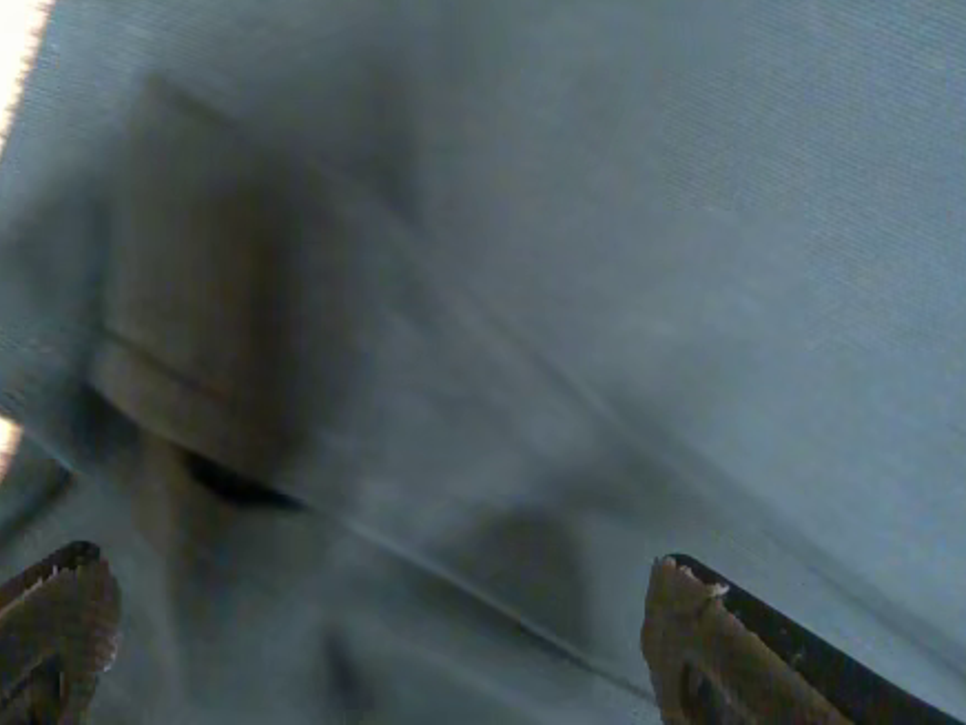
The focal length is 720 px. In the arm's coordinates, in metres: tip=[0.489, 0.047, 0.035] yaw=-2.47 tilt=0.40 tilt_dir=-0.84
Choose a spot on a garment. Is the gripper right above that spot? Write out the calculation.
Garment: pixel (543, 238)
Spot straight below the gripper: (381, 497)
Gap right in the picture ≈ 0.030 m
Gap up in the picture ≈ 0.049 m
Picture right, in the arm's axes = (cos(yaw), sin(yaw)) = (cos(-2.47), sin(-2.47)) = (-0.783, -0.622)
Picture up, in the arm's axes = (-sin(yaw), cos(yaw)) = (0.622, -0.783)
Move = gap right × picture right + gap up × picture up = 0.030 × (-0.783, -0.622) + 0.049 × (0.622, -0.783) = (0.007, -0.057) m
New position = tip + move = (0.489, 0.047) + (0.007, -0.057) = (0.496, -0.010) m
Distance to move = √(0.007² + (-0.057)²) = 0.057 m
Lined up (within 0.02 m)? 0.057 ≥ 0.02, so no
